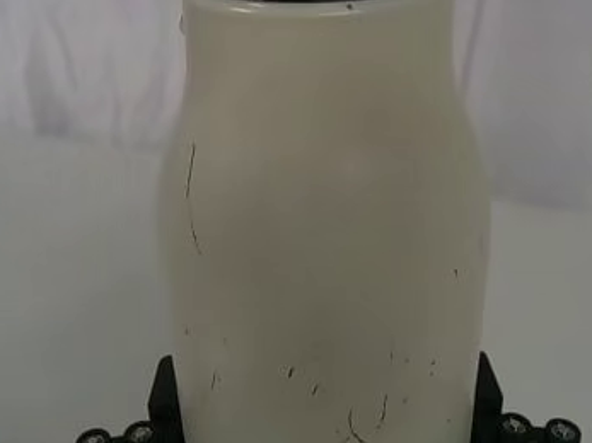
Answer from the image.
1. What's the depth to the thermos at [326, 232] in centimeters? Roughly is fine. Leave out the unit.
12
2. Give me the range from the camera to the surface at [268, 249]. (Unit: centimeters) Roughly is fine. Leave out the unit.
12
3. Work out how far the surface at [468, 41] is from the camera's viewpoint. (Unit: centimeters) Roughly is fine. Leave out the unit.
49
